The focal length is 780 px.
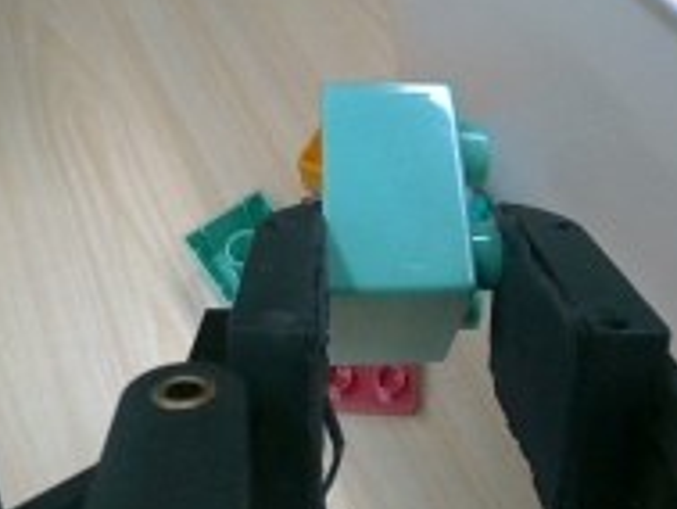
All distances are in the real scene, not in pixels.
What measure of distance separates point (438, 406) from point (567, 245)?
16.5cm

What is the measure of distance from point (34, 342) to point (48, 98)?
110 millimetres

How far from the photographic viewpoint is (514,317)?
92 mm

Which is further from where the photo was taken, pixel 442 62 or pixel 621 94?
pixel 442 62

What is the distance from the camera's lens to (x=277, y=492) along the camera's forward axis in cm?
7.6

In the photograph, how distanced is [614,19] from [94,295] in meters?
0.203

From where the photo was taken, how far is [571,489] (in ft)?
0.256

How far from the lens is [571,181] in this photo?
0.655 ft

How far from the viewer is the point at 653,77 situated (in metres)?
0.140

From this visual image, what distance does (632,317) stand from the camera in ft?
0.245

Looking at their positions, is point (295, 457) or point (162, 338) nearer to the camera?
point (295, 457)

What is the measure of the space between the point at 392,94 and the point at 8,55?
28.3cm

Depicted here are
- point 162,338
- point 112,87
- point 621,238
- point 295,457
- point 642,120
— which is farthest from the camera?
point 112,87

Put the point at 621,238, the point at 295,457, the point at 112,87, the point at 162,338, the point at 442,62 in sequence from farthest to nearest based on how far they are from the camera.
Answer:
the point at 112,87
the point at 162,338
the point at 442,62
the point at 621,238
the point at 295,457

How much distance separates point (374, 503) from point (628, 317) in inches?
6.96

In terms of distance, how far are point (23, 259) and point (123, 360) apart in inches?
2.35

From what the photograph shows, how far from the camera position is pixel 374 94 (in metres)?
0.109

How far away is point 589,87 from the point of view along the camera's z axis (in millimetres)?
164

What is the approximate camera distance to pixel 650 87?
0.471ft

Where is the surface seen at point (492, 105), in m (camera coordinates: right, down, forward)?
(0.044, -0.043, 0.222)

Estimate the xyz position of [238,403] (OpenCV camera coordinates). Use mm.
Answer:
(-8, 13, 67)

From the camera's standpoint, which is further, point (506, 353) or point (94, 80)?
point (94, 80)

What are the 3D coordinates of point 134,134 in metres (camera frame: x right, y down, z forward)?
(-0.082, -0.048, 0.311)
